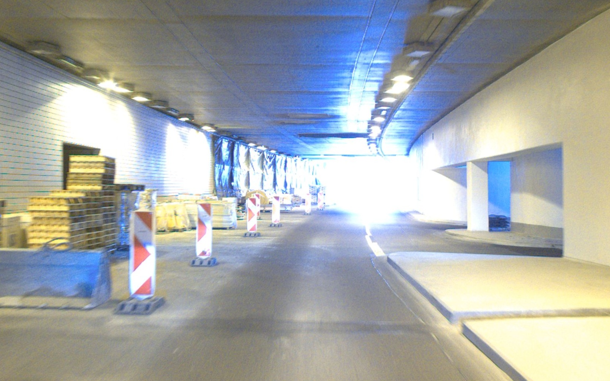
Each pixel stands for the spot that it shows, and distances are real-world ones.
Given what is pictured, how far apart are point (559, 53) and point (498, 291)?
674 centimetres

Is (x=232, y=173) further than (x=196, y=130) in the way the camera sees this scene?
Yes

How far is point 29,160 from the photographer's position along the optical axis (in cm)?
1485

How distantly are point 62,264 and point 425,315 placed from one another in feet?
15.5

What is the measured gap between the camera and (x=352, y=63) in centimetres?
1590

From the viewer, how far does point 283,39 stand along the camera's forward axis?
13.4m

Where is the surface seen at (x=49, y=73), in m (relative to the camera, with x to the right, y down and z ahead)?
(-6.37, -2.77, 16.03)

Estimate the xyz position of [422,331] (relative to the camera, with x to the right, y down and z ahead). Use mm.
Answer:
(1278, 1463, 7099)

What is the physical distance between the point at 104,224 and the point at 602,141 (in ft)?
32.5

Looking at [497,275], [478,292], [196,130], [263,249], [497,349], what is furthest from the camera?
[196,130]

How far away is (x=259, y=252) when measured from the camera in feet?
51.2

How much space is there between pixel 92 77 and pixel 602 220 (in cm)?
1294

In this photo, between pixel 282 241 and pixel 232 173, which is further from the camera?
pixel 232 173

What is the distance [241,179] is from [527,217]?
26424mm

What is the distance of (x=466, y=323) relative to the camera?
7.35 metres

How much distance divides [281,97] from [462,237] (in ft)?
24.6

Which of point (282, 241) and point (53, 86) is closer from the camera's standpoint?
point (53, 86)

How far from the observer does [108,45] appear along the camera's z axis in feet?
46.4

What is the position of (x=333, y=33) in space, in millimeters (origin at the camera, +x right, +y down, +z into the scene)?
(560, -2976, 12902)

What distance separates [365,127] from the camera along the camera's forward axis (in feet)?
108

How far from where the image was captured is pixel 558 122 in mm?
13575

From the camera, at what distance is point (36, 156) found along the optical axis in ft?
50.1

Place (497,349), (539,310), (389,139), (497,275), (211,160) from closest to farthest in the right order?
(497,349) → (539,310) → (497,275) → (211,160) → (389,139)
